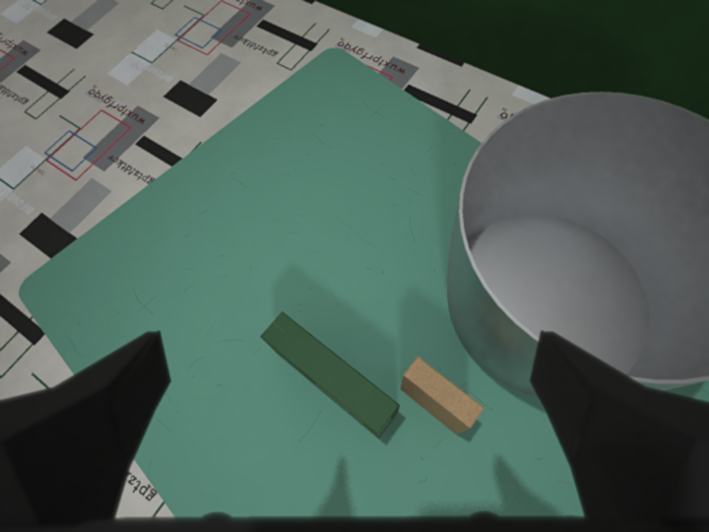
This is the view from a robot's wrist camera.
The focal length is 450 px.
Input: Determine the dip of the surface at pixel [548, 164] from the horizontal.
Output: 86°
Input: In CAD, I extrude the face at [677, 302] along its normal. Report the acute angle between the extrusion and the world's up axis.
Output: 84°
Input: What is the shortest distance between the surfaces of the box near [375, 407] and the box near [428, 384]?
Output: 0.6 inches
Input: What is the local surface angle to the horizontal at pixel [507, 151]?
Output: 88°
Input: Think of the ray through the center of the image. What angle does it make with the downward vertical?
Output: 24°
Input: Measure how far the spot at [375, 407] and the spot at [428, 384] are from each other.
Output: 1.5 inches
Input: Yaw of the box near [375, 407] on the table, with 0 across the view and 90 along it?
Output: 39°
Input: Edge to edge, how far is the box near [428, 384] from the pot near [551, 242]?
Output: 1.2 inches
